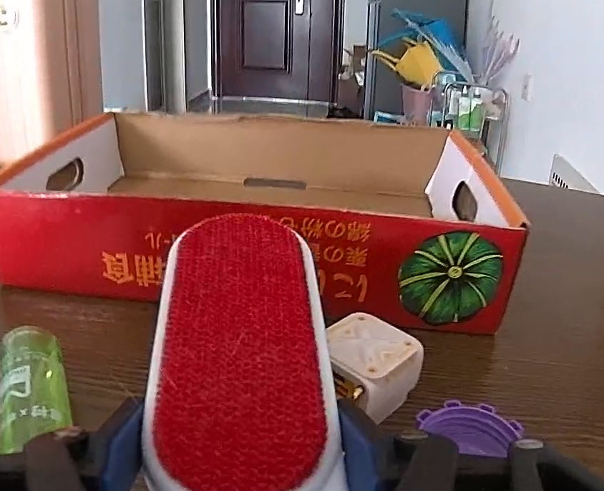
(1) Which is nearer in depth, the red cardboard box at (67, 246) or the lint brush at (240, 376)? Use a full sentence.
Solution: Comparing the red cardboard box at (67, 246) with the lint brush at (240, 376), the nearer to the camera is the lint brush.
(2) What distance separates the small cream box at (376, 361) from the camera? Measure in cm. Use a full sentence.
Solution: From where the picture was taken, the small cream box at (376, 361) is about 22.3 cm away.
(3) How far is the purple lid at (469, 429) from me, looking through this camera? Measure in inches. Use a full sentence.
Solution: The camera is separated from the purple lid at (469, 429) by 8.0 in.
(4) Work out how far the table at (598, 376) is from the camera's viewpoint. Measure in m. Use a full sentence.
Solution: From where the picture was taken, the table at (598, 376) is about 0.270 m away.
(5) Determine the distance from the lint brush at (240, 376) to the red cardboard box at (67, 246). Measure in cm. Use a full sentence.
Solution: Measured point to point, the lint brush at (240, 376) and the red cardboard box at (67, 246) are 20.5 cm apart.
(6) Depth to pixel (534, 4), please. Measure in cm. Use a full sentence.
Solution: The z-distance from the camera to pixel (534, 4) is 158.2 cm.
